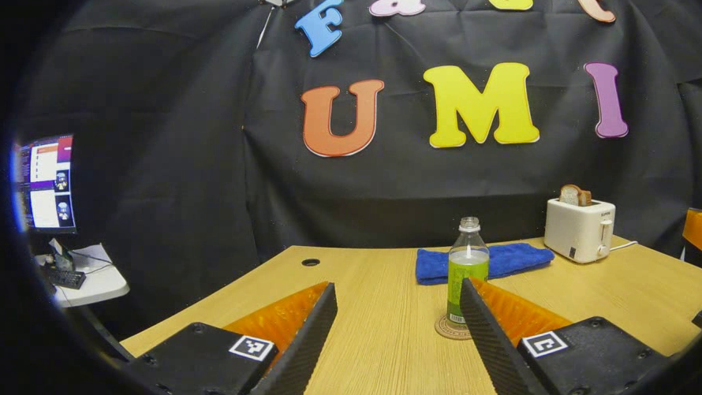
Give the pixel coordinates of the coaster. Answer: (449, 328)
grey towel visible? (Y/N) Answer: N
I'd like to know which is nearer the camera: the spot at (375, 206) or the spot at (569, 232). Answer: the spot at (569, 232)
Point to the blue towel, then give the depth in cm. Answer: (512, 260), 46.3 cm
